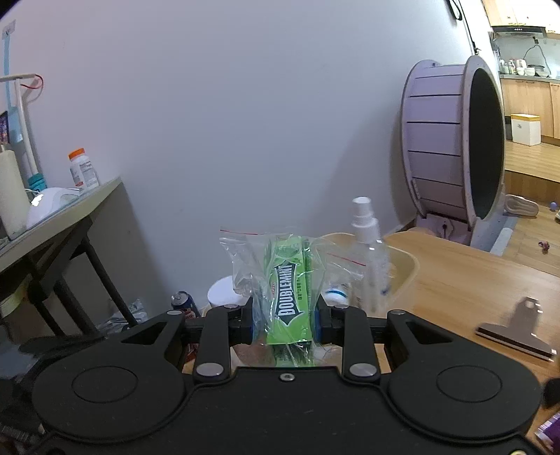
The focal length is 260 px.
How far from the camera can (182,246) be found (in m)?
0.74

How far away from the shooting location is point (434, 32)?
106.9cm

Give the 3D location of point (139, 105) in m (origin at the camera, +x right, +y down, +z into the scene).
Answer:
(-0.396, -0.342, 0.560)

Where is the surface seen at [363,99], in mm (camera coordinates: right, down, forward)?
(307, -534, 925)

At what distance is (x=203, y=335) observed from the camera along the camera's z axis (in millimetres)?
78

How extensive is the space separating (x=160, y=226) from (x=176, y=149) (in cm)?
22.3

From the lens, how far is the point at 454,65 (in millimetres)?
729

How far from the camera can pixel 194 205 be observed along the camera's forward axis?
2.377 feet

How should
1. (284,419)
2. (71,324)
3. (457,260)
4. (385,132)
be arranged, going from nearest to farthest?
1. (284,419)
2. (457,260)
3. (71,324)
4. (385,132)

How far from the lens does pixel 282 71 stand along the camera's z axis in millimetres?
732

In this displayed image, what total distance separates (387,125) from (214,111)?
2.471 feet

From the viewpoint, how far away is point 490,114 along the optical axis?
40.19 inches

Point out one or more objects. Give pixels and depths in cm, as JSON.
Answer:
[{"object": "bagged Doublemint gum pack", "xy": [290, 296], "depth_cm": 13.3}, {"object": "spray bottle", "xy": [370, 252], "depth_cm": 22.7}]

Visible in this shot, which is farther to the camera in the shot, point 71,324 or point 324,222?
point 324,222

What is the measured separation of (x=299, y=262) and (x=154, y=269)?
695 mm

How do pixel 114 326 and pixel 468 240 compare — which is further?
pixel 468 240

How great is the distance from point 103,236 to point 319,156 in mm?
748

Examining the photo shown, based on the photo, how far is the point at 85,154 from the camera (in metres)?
0.49
